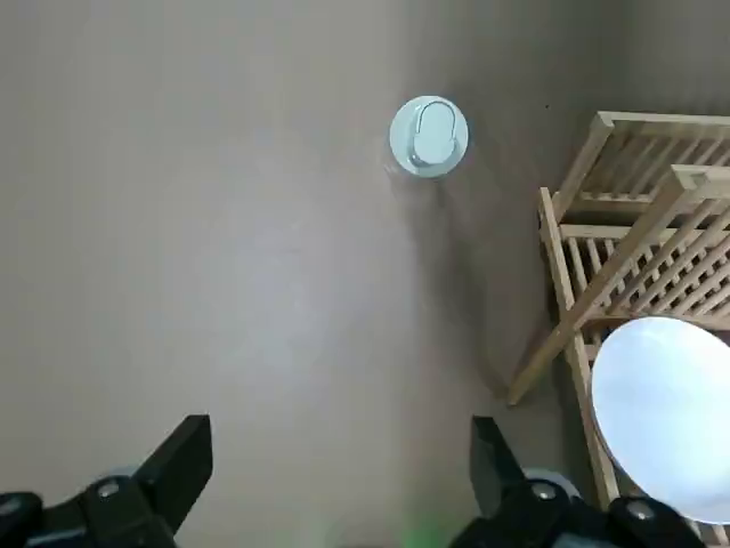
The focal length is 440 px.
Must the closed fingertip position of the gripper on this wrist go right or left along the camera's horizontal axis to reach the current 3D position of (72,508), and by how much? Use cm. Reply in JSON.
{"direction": "left", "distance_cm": 5.6}

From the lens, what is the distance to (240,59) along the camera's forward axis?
0.52 m

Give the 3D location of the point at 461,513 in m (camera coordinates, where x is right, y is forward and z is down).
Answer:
(0.142, 0.663, 0.351)

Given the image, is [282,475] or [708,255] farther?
[282,475]

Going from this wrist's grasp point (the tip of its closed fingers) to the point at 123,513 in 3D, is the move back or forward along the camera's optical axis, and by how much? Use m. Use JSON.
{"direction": "back", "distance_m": 0.069}

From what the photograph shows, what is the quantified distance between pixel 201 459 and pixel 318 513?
0.60m

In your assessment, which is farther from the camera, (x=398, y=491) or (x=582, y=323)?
(x=398, y=491)

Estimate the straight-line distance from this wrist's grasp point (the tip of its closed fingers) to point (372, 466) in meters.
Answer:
0.54

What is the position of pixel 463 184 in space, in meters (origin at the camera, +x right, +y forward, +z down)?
(0.122, 0.559, -0.121)

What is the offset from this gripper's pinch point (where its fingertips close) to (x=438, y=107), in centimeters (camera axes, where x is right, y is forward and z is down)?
(5.9, 15.7, -17.3)

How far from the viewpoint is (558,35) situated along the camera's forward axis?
20.50 inches

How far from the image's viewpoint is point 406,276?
0.59m

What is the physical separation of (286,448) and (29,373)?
371 millimetres

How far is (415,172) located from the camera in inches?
13.58

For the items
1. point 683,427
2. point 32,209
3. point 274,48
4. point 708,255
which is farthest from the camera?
point 32,209

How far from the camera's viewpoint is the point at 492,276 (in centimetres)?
58.6

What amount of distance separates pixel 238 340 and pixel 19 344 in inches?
11.77

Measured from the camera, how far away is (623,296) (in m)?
0.42

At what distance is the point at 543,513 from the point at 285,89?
540 millimetres

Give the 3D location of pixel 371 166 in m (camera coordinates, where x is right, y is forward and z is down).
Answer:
(0.005, 0.553, -0.143)

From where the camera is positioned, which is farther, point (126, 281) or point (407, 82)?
point (126, 281)

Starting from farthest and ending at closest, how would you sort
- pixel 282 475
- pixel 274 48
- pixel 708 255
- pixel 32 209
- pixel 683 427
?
1. pixel 282 475
2. pixel 32 209
3. pixel 274 48
4. pixel 683 427
5. pixel 708 255

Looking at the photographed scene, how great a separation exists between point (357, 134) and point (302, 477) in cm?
48.7

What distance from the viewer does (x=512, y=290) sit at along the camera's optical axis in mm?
590

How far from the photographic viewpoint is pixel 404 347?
0.61m

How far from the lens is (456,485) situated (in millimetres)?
653

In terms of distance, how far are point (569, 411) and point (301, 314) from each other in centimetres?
40.4
